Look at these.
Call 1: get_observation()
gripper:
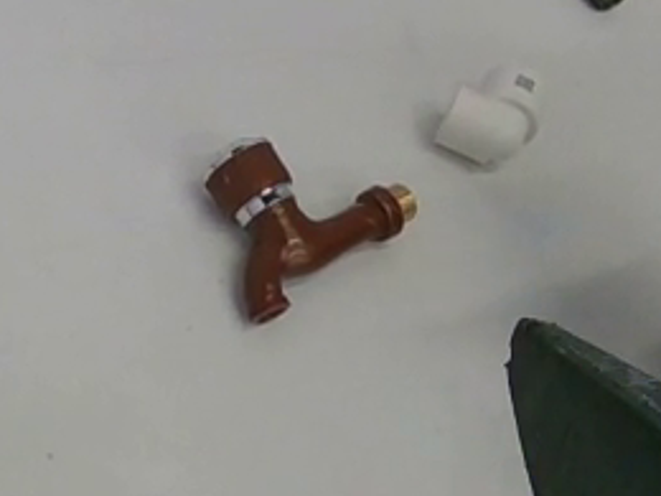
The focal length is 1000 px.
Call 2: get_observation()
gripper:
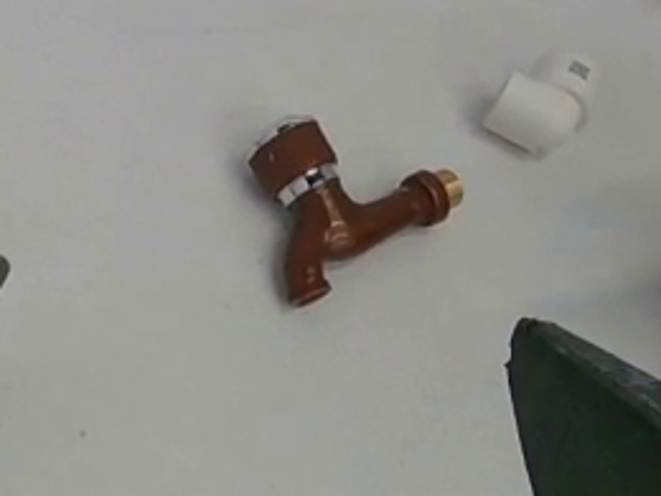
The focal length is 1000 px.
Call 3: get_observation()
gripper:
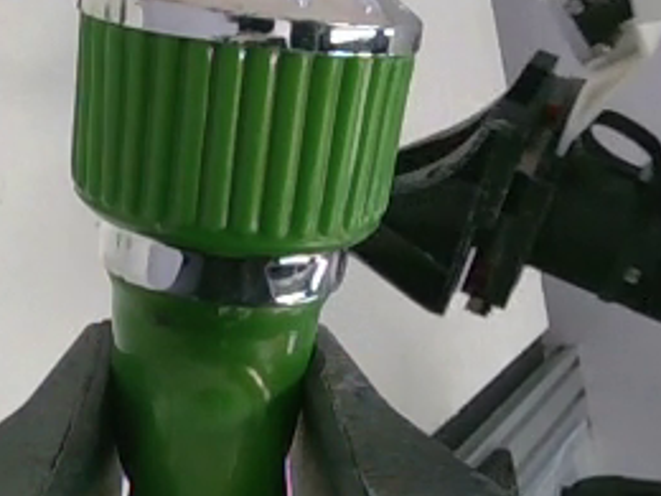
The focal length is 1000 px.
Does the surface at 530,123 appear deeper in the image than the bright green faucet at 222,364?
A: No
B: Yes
B
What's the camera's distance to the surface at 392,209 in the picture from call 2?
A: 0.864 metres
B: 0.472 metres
B
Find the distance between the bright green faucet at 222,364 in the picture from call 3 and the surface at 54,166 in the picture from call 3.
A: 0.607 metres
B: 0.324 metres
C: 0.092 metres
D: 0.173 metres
B
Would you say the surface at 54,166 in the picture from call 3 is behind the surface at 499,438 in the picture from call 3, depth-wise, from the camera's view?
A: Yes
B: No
B
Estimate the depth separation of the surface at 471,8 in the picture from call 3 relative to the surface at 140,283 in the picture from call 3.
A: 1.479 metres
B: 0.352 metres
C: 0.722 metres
C
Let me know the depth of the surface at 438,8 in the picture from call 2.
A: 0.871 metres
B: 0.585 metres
B
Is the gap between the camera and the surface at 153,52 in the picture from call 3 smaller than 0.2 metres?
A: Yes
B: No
A
